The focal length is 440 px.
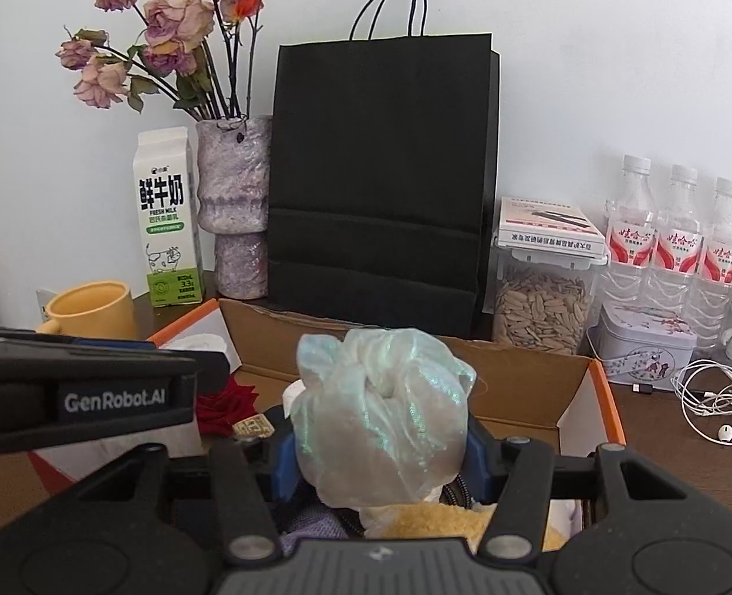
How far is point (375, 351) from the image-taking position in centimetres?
11.9

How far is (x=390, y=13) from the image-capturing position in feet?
1.530

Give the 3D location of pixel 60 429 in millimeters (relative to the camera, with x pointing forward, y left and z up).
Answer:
(69, 62, -26)

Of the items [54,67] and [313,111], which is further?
[54,67]

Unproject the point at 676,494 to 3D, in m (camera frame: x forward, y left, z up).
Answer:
(0.059, -0.057, -0.036)

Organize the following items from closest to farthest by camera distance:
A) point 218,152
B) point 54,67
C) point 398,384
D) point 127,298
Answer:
point 398,384
point 127,298
point 218,152
point 54,67

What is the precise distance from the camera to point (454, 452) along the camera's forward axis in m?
0.110

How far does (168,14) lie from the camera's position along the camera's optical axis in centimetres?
35.5

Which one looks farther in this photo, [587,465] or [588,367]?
[588,367]

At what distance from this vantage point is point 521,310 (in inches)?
16.64

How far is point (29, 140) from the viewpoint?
0.856 metres

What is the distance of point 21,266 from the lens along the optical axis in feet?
3.460

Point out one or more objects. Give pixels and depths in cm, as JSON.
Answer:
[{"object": "knotted iridescent bag", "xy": [382, 409], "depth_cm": 11.0}]

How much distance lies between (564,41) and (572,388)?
0.395 metres

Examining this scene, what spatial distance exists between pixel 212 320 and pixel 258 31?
17.31 inches

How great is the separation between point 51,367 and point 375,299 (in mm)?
428

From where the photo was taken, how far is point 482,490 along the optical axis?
0.296ft

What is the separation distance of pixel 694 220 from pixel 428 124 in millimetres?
318
